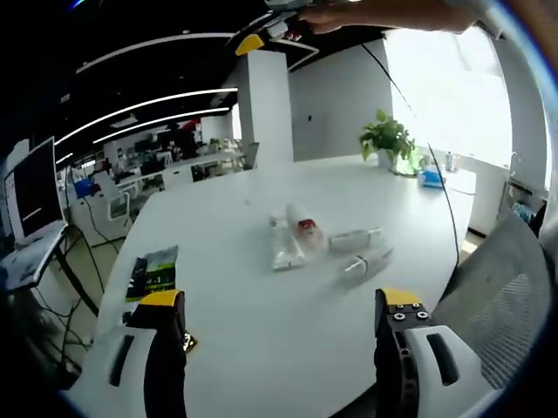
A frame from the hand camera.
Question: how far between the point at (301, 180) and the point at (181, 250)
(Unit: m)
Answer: ~0.607 meters

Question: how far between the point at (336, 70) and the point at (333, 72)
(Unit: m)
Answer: ~0.072 meters

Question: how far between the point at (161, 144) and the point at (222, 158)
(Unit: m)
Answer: ~2.673 meters

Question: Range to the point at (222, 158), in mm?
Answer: ~2462 millimeters

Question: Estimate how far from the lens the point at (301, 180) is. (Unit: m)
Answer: ~0.837 meters

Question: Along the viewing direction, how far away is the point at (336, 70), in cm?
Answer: ~241.2 centimeters

